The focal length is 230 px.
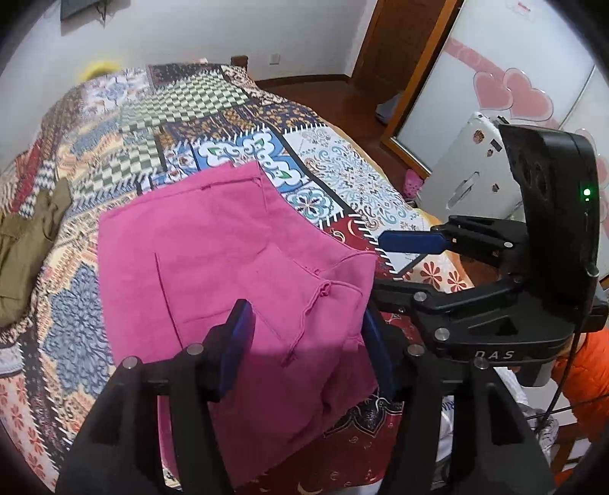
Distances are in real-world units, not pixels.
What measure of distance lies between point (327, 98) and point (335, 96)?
4.27 inches

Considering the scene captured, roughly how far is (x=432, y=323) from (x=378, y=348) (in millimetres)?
32

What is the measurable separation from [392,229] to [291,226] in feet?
0.500

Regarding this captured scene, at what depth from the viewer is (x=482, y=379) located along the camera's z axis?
5.0 centimetres

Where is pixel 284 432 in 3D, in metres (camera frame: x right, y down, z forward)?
(-0.011, 0.094, 0.090)

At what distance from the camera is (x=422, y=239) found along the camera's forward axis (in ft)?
0.536

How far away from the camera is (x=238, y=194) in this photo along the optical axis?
0.585 ft

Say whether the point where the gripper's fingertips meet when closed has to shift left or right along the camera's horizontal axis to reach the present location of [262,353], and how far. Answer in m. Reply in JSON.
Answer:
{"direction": "left", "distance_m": 0.021}

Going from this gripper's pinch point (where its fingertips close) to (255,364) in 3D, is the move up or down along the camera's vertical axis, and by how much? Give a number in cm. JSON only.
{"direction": "down", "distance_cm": 2.4}

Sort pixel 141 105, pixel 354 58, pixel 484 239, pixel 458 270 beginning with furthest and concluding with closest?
pixel 354 58 > pixel 141 105 > pixel 458 270 > pixel 484 239

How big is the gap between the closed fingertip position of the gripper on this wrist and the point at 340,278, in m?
0.026

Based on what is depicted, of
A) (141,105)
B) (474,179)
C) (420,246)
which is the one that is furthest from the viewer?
(474,179)

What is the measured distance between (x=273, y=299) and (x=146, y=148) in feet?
0.977

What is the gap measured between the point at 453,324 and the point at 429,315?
0.048 ft

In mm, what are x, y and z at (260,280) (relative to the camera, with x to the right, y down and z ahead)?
(-29, 22, 146)

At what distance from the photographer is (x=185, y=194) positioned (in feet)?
0.551

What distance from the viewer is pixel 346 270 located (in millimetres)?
127

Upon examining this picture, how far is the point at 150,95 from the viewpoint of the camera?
378 millimetres

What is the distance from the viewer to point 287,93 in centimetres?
155.7

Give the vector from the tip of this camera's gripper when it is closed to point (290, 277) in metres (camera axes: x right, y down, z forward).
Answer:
(-0.009, -0.015, 0.012)

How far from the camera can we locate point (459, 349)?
75 mm

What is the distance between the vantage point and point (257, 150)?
324 millimetres

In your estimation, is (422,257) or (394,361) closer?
(394,361)

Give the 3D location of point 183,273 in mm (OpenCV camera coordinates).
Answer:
(-79, 18, 137)

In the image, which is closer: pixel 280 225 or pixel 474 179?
pixel 280 225

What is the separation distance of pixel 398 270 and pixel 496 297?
6.78 inches

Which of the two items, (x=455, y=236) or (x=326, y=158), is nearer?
(x=455, y=236)
